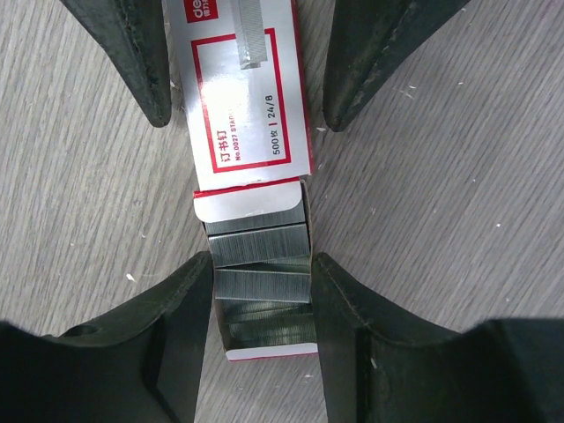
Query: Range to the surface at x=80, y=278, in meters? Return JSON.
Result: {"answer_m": 0.151}
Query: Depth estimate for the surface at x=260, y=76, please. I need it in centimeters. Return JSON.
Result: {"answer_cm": 12.2}
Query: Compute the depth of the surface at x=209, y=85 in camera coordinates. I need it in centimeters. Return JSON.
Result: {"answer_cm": 12.2}
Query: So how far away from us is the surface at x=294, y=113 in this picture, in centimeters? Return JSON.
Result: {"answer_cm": 12.5}
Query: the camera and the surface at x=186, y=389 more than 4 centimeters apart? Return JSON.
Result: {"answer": true}
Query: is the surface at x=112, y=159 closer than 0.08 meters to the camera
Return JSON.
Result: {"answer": false}
